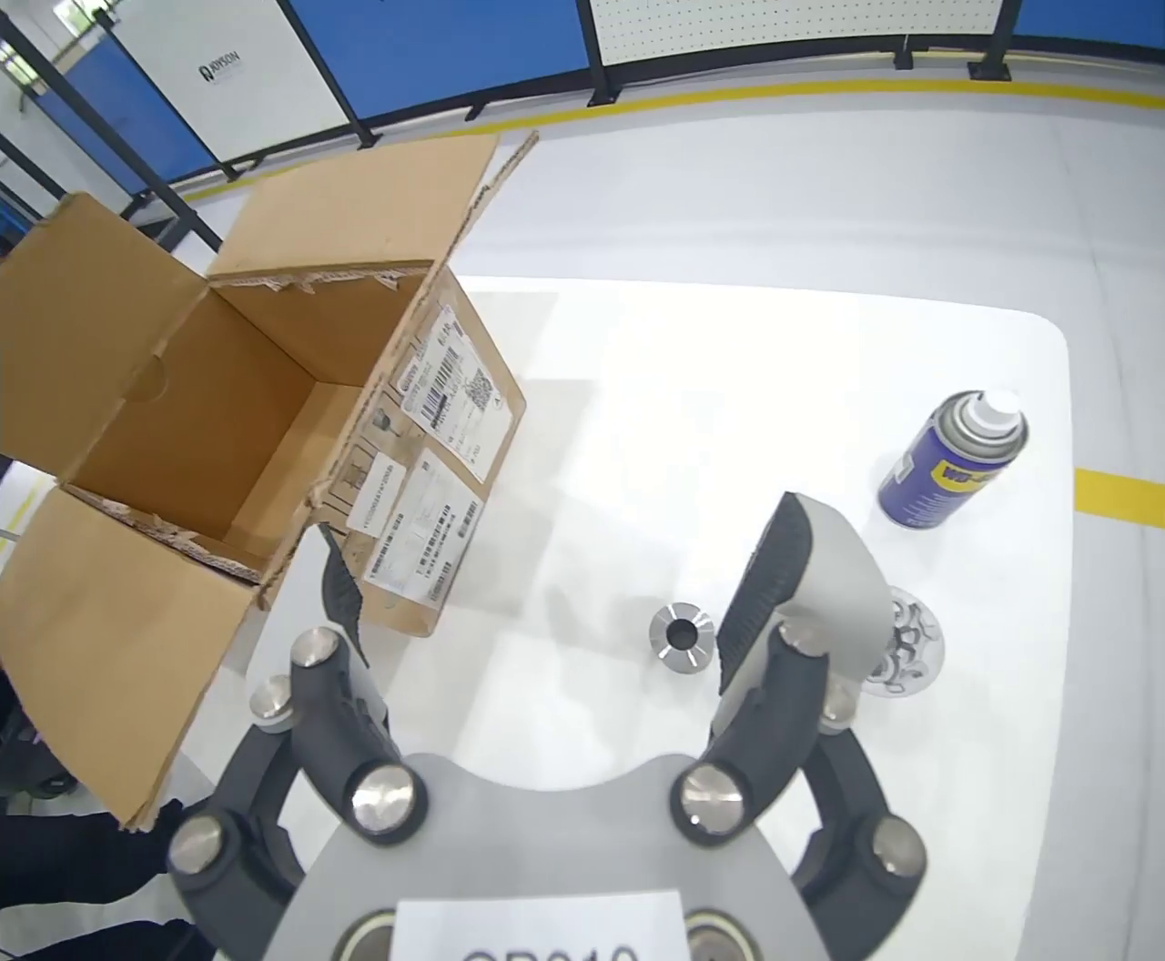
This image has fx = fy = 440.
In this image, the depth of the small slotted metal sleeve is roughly 0.284 m.
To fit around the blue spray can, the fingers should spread 0.045 m.
